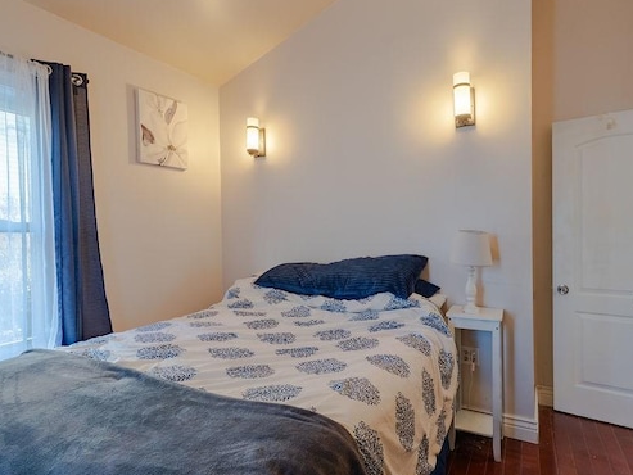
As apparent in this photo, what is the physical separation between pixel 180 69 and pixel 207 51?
0.28 m

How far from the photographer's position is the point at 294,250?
3.07 meters

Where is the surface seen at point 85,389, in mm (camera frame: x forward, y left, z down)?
(1217, 694, 460)

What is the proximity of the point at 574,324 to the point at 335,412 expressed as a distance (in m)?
2.09

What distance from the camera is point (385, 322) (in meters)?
1.98

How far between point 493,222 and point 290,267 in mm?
1350

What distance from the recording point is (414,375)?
1.44 m

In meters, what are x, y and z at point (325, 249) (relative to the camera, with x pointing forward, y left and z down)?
(2.91, -0.07, 0.09)

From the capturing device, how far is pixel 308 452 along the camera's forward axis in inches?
33.9

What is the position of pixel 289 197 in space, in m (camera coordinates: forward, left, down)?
(3.09, 0.20, -0.32)

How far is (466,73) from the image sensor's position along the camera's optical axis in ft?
7.34

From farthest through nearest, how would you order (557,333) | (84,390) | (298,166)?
(298,166) > (557,333) > (84,390)

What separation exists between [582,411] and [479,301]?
101 cm

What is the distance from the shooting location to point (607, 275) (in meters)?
2.28

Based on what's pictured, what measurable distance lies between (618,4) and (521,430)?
2.70 metres

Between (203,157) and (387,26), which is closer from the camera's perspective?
(387,26)

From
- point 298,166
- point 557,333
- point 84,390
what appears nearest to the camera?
point 84,390

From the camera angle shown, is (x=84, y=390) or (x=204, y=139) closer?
(x=84, y=390)

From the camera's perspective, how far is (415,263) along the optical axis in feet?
7.64

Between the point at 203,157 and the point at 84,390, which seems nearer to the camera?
the point at 84,390

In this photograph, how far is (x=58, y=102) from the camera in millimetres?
2318

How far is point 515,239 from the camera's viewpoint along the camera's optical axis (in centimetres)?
218

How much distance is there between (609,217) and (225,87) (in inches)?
121
